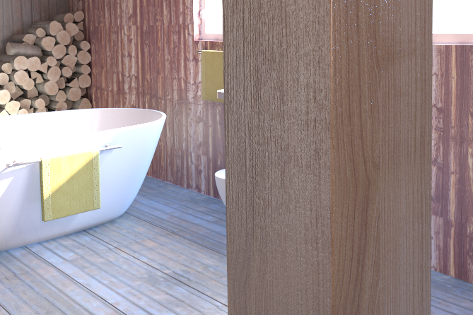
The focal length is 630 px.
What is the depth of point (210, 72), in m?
4.403
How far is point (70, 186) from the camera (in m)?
3.598
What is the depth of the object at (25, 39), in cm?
600.9
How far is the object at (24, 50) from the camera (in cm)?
581.2
